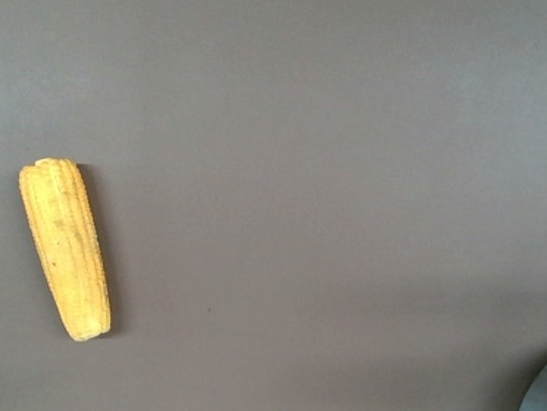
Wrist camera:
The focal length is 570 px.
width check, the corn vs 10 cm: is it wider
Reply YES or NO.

NO

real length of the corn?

Maybe 15.1 cm.

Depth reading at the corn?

Maybe 45.9 cm.

